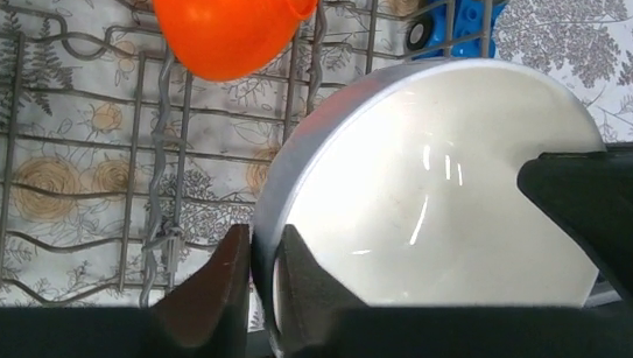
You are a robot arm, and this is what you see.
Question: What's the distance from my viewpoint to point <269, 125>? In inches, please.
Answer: Roughly 14 inches

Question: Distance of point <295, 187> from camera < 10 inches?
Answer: Yes

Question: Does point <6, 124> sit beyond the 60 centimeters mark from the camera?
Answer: No

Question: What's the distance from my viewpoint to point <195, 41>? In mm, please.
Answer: Roughly 248 millimeters

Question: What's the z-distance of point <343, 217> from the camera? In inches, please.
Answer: Roughly 7 inches

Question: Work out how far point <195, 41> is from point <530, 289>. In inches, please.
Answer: Roughly 7 inches

